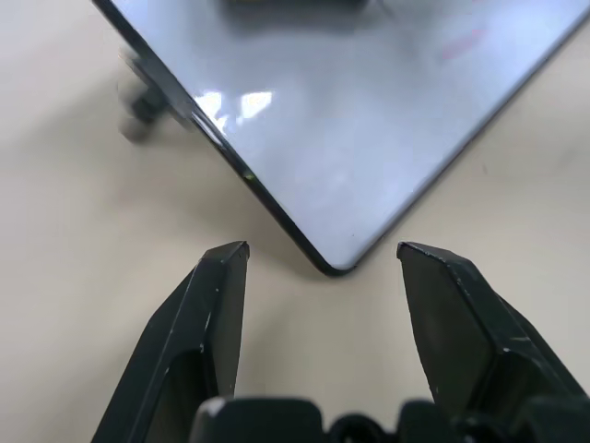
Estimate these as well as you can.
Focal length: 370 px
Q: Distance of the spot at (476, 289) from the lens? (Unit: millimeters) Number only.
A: 71
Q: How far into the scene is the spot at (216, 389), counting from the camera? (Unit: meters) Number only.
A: 0.067
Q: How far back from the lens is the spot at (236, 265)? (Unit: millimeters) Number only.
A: 88
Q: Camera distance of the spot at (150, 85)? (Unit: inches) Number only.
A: 5.3
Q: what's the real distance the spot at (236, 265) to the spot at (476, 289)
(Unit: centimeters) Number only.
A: 5.3
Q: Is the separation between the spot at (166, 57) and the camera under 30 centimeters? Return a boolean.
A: true
